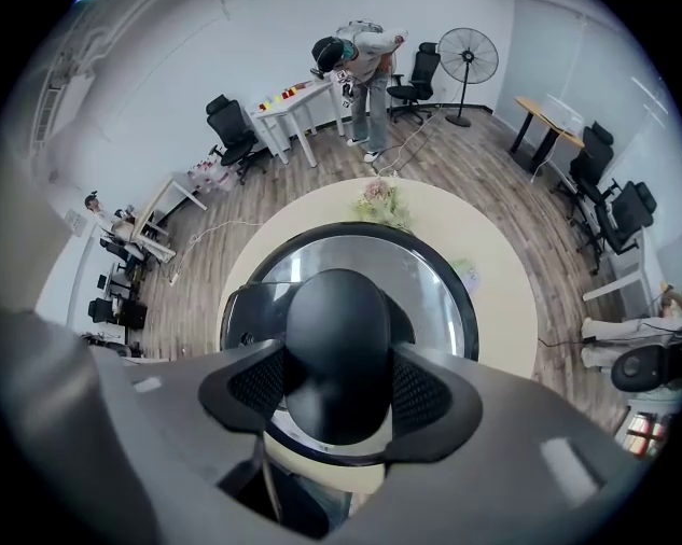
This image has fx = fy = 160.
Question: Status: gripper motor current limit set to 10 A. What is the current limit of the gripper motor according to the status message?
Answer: The gripper motor current limit is 10 A.

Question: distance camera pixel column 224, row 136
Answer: Estimated at 5.4 feet.

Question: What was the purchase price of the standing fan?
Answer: The price of the fan cannot be determined from the photo.

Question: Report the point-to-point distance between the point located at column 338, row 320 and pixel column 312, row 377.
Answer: About 0.1 feet apart.

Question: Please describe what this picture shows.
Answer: The picture is a wide-angle view of a room with a wood-look floor, white walls, tables, black office chairs, a standing fan and people, with dark gripper parts in the foreground.

